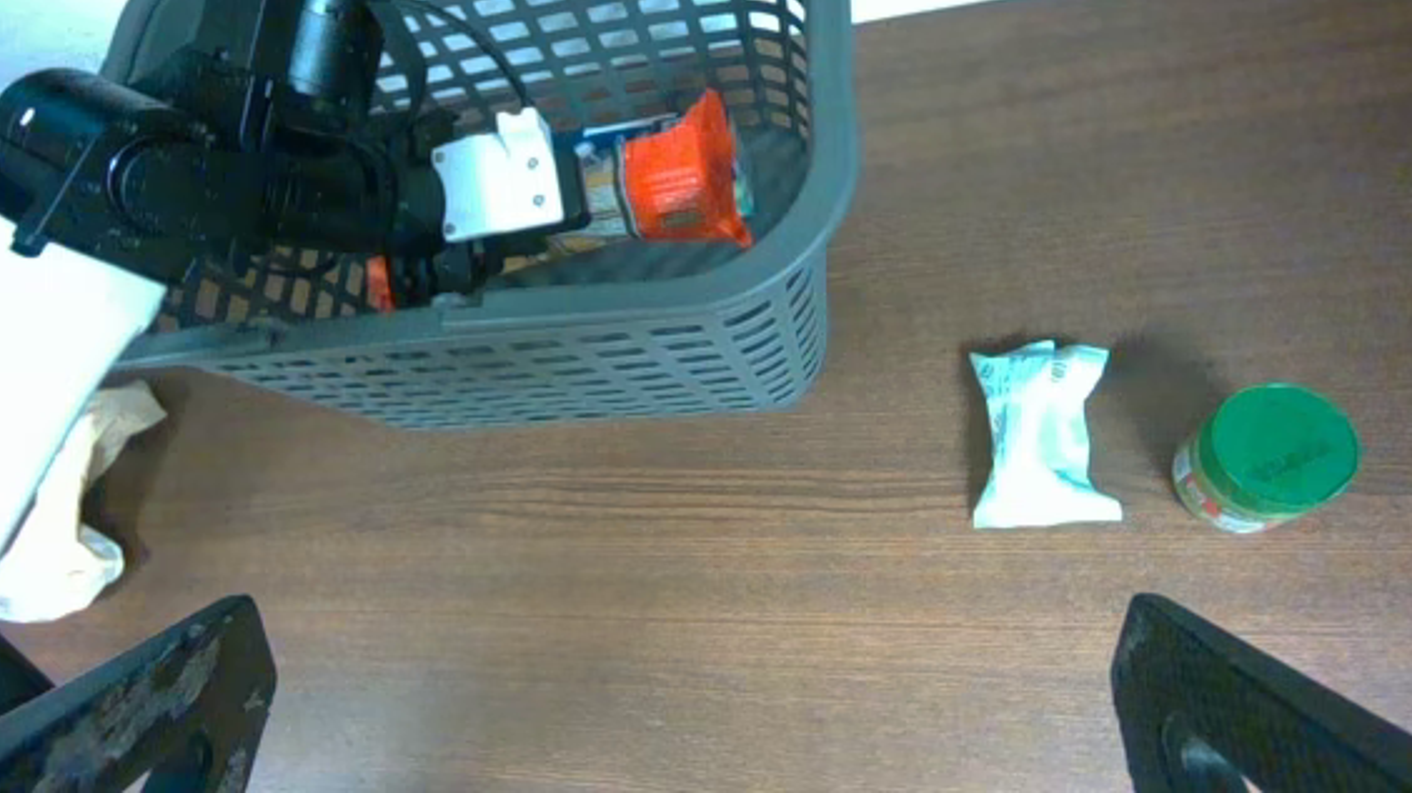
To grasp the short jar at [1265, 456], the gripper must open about 9.5 cm.
